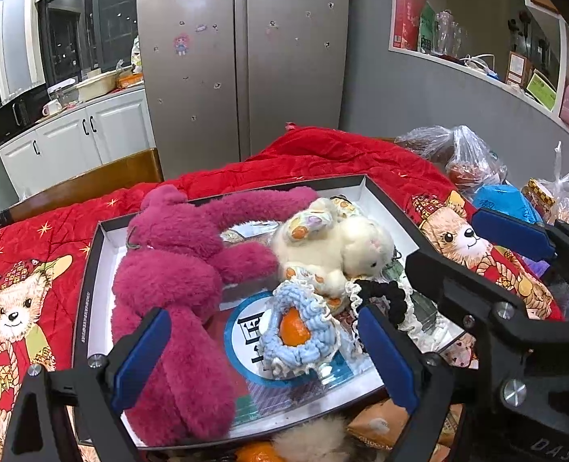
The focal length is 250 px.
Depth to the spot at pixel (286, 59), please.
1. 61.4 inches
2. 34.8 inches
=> 2
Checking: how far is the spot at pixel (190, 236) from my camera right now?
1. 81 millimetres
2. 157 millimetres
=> 2
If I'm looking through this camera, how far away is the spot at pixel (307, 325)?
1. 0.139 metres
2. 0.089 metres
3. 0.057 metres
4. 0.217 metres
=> 1
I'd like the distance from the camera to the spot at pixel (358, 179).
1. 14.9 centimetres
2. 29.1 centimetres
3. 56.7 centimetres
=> 2
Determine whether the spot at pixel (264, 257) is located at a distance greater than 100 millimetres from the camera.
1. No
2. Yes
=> 2
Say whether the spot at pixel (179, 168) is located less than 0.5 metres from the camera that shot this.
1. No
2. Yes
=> 1
